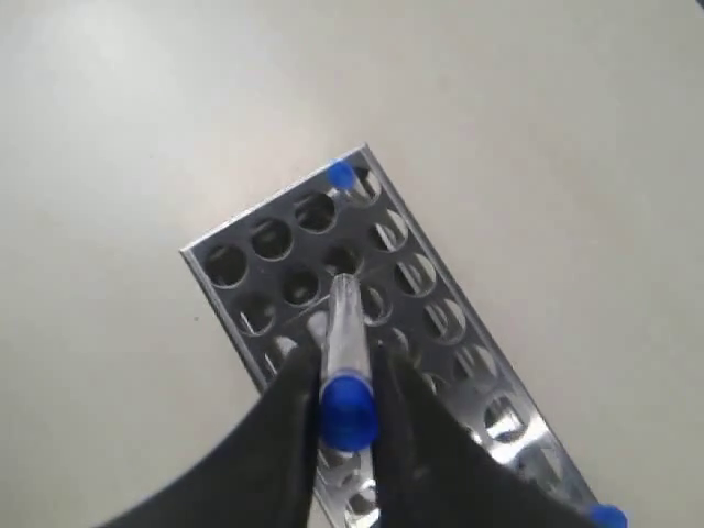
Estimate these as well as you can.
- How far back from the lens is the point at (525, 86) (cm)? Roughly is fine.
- Its depth is about 38 centimetres.
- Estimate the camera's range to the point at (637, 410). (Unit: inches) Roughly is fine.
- 14 inches, roughly.
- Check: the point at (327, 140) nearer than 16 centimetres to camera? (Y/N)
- N
